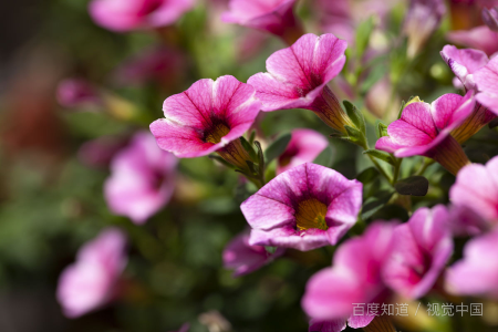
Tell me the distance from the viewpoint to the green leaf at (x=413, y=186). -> 16.5 centimeters
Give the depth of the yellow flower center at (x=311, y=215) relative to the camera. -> 16.3 centimeters
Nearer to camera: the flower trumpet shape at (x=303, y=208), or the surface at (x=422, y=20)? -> the flower trumpet shape at (x=303, y=208)
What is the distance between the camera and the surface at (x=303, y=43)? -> 16.3 centimeters
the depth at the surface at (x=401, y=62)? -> 20.0 centimeters
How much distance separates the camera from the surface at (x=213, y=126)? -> 16.6 centimeters
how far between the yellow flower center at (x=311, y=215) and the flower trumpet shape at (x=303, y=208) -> 0.3 centimeters
